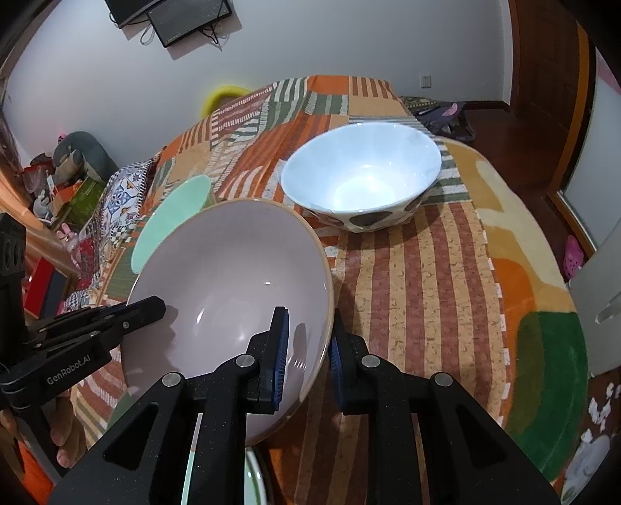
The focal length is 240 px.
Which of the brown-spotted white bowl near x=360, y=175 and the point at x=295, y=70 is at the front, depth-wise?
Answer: It looks like the brown-spotted white bowl near x=360, y=175 is nearer.
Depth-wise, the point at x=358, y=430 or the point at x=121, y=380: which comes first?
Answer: The point at x=358, y=430 is closer to the camera.
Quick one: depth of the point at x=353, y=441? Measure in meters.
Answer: Somewhere near 0.113 m.
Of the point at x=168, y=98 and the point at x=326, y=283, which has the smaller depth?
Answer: The point at x=326, y=283 is closer.
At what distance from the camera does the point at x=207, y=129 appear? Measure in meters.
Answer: Close to 0.576 m.
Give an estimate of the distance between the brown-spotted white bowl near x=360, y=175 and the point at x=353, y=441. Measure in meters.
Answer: approx 0.240 m
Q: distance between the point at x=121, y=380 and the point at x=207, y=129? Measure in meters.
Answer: Best guess: 0.642 m.
